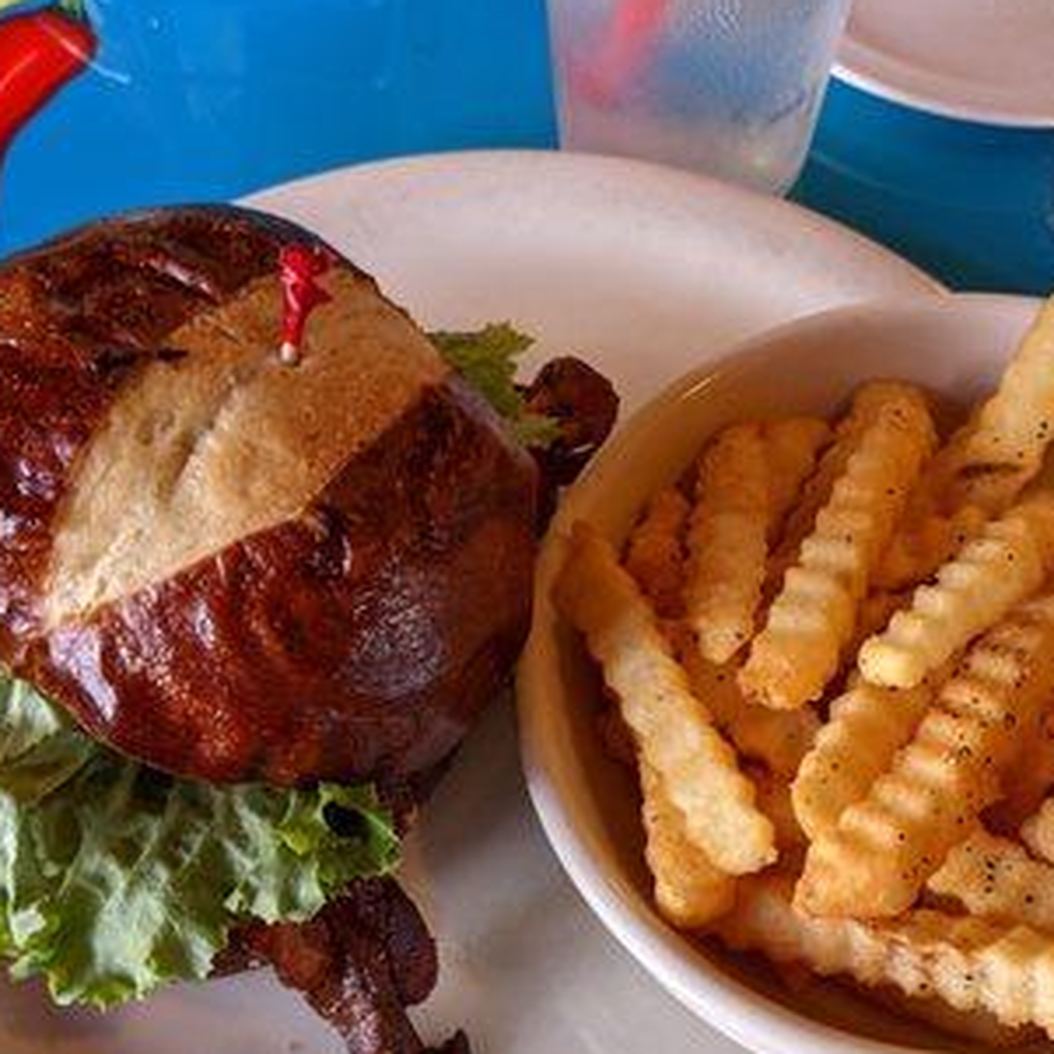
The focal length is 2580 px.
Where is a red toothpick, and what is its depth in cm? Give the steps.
Pixel: (299, 295)
Endpoints: (288, 362), (309, 250)
Size in pixels = √((309 - 288)² + (362 - 250)²) = 114 px
True size ≈ 1.8 cm
Distance from the camera = focal length · true size / size in pixels = 2580 · 1.8 / 114 = 40.7 cm
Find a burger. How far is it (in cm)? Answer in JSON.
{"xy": [162, 614], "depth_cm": 41.0}
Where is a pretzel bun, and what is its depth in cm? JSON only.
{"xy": [201, 502], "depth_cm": 41.0}
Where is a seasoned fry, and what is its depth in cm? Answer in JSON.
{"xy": [982, 968], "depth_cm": 40.0}
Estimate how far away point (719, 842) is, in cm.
41.3
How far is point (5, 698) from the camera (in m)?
0.442
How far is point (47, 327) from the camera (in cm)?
42.1
